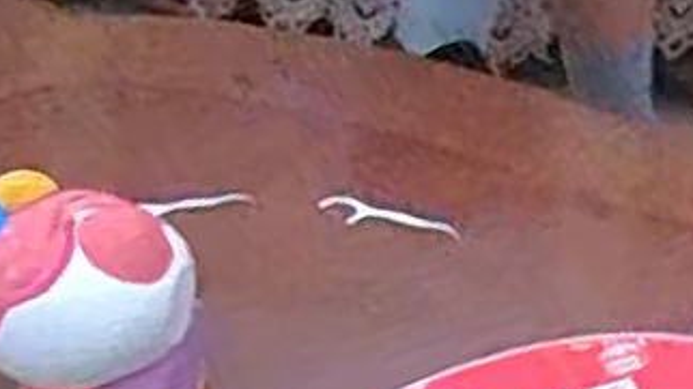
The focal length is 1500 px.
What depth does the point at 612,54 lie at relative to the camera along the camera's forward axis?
1478mm

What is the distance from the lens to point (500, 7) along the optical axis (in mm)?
1254

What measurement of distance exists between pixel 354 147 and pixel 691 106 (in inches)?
32.17

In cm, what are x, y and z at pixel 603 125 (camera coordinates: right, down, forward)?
(14.5, -3.9, 84.3)

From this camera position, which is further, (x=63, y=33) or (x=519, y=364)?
(x=63, y=33)

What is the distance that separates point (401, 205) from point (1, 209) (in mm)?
239

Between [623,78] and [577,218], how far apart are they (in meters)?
0.758

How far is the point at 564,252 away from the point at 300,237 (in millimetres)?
132

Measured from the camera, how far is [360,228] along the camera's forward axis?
0.757 m

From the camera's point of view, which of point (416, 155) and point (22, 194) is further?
point (416, 155)

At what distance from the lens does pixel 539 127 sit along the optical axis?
0.828 metres

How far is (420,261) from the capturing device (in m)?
0.751

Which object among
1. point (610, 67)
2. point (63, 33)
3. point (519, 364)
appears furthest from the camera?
point (610, 67)

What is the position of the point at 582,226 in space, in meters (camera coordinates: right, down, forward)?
(0.118, 0.016, 0.750)

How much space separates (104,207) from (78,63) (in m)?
0.287

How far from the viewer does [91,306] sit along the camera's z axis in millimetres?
582

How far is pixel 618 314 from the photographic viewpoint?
698 mm

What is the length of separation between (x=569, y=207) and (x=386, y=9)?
0.846 m

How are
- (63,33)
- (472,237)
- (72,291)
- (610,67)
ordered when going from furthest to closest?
(610,67) → (63,33) → (472,237) → (72,291)

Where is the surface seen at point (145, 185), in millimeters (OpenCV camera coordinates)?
(-104, -4, 774)

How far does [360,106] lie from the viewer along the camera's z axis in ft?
2.710

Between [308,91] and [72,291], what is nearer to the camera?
[72,291]

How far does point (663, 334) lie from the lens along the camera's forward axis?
0.688m
